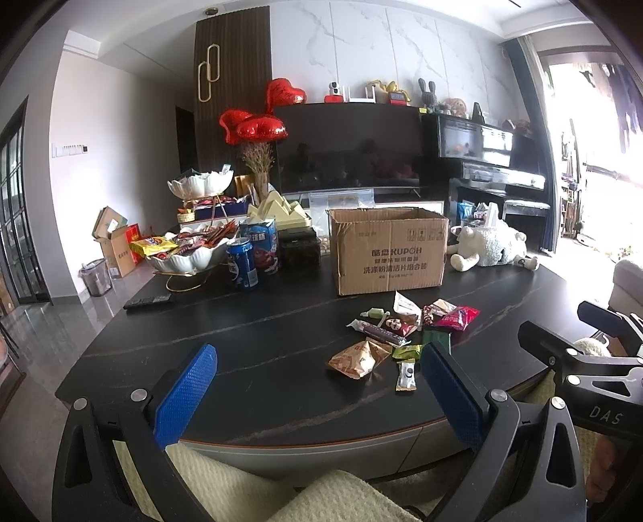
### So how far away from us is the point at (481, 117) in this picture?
It's 57.9 inches away.

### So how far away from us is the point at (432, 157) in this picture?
It's 67.0 inches away.

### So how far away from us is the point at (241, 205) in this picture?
It's 61.1 inches away.

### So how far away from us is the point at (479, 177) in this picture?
It's 57.1 inches away.

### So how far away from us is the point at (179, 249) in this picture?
It's 21.3 inches away.

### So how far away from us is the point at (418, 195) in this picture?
It's 70.6 inches away.

